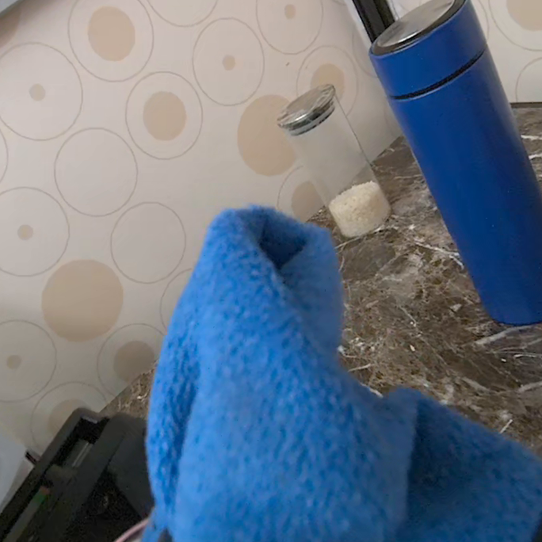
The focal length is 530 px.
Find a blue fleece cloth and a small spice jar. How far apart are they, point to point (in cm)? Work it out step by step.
Blue fleece cloth: pixel (337, 482), depth: about 7.0 cm
Small spice jar: pixel (315, 125), depth: about 55.6 cm
Gap in the image plane: about 17.3 cm
Depth gap = 55.6 - 7.0 = 48.6 cm
Straight-line distance = sqrt(gap in the image plane^2 + depth gap^2) = sqrt(17.3^2 + 48.6^2) = 51.6 cm
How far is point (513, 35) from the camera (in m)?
0.622
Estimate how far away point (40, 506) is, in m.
0.163
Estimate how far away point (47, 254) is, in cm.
67.2
